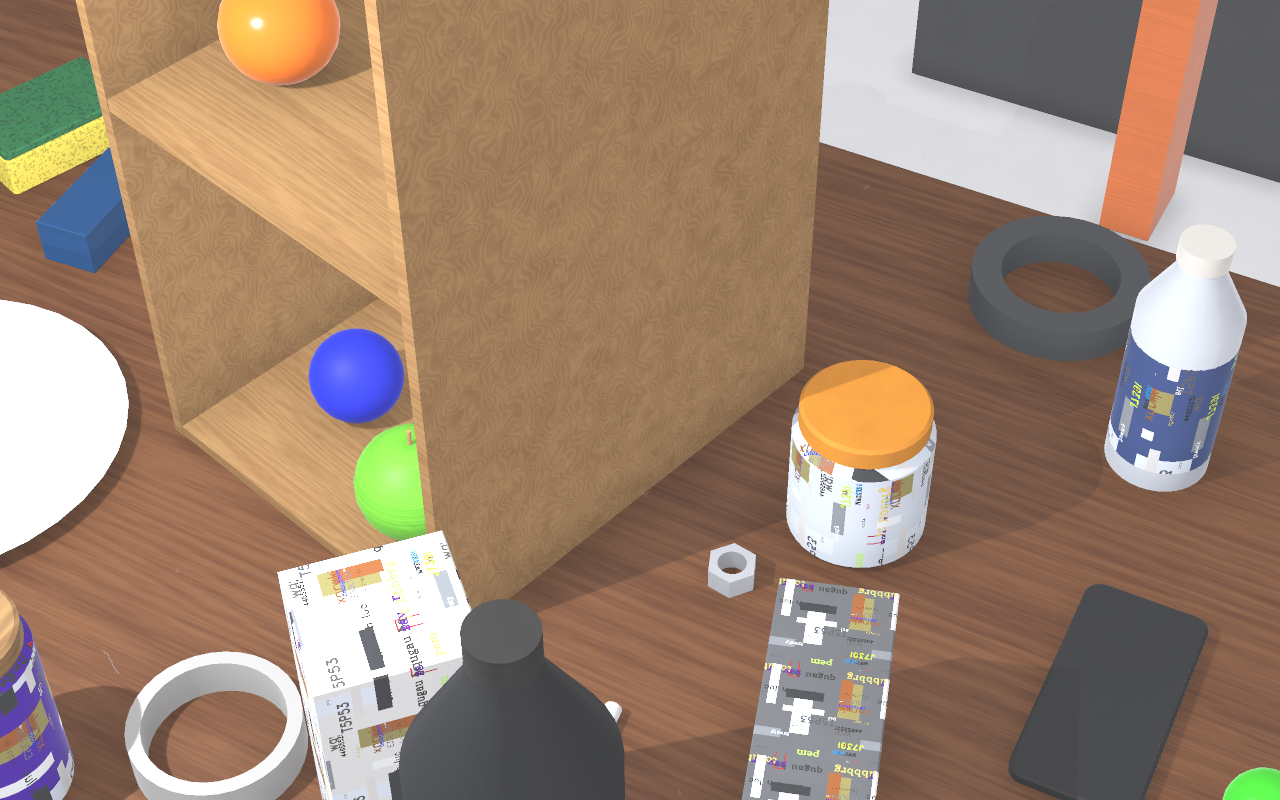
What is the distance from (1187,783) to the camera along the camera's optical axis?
1079 millimetres

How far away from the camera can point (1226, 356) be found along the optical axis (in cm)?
115.3

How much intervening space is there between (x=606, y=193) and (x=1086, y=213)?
191.0cm

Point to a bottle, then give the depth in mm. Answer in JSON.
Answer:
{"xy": [1178, 366], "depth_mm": 1154}

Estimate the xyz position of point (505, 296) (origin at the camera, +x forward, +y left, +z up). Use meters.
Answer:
(1.020, 0.066, 0.051)

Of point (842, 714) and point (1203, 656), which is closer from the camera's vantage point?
point (842, 714)

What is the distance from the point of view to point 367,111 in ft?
3.528

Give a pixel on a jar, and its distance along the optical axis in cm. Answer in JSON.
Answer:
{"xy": [861, 463], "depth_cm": 112.1}

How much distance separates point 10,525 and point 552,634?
321 millimetres

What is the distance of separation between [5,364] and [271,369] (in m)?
0.168

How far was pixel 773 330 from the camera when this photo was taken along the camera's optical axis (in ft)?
4.084

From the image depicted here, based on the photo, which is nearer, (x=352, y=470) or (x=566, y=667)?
(x=566, y=667)

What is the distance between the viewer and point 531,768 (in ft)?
2.532

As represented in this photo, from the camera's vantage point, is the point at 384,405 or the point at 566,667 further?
the point at 384,405

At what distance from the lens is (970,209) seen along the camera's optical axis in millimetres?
1408

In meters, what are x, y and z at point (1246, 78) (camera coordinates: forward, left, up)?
(2.799, -0.816, 0.433)

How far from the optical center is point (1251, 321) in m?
1.328

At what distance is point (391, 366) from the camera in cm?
122.9

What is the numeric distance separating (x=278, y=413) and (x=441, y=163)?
37.4 centimetres
